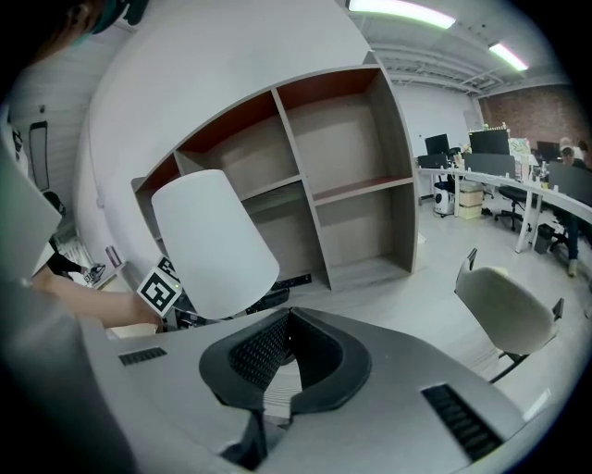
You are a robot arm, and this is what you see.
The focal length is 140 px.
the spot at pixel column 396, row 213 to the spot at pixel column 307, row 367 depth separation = 30.5 centimeters
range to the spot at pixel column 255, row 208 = 46.7 centimeters
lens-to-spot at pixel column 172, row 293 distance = 18.1 centimeters
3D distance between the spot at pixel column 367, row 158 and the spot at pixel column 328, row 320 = 45.2 centimeters
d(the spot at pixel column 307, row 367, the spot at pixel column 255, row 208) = 45.5 centimeters
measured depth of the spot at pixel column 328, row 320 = 8.3 centimeters
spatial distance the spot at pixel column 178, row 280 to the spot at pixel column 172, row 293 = 2.9 centimeters
